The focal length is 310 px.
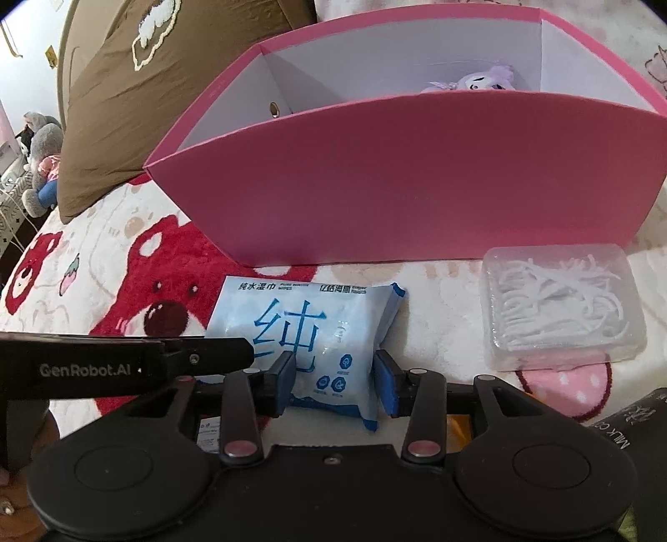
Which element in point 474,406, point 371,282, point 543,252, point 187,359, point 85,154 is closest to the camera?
point 474,406

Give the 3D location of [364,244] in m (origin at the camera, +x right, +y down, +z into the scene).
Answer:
(0.019, -0.025, 0.177)

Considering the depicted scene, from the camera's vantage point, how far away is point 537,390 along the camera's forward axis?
12.7 cm

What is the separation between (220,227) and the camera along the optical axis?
0.181 metres

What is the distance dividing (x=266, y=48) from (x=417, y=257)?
255 mm

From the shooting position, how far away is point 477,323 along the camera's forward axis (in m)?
0.158

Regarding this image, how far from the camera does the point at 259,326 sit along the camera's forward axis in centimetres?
17.5

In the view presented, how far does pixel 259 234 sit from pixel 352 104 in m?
0.104

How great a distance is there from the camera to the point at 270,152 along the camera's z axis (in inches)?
4.88

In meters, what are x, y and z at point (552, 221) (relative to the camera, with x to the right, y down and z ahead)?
(0.112, -0.035, 0.127)

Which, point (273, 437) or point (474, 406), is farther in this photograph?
point (273, 437)

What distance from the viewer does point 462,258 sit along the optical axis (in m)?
0.173

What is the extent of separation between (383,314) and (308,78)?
25.7cm

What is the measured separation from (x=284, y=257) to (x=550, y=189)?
16.3 cm

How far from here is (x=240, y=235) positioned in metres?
0.187

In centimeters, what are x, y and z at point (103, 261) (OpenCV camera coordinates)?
(-30.0, -3.6, 32.5)

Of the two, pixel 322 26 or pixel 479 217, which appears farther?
pixel 322 26

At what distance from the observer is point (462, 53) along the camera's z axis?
0.210 metres

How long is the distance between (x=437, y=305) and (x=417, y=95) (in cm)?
11.6

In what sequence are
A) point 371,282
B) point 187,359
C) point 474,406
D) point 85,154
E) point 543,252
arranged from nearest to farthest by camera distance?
1. point 474,406
2. point 187,359
3. point 543,252
4. point 371,282
5. point 85,154

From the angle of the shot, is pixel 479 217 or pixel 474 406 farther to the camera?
pixel 479 217

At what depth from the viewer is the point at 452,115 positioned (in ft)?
0.309

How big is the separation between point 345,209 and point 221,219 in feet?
0.247
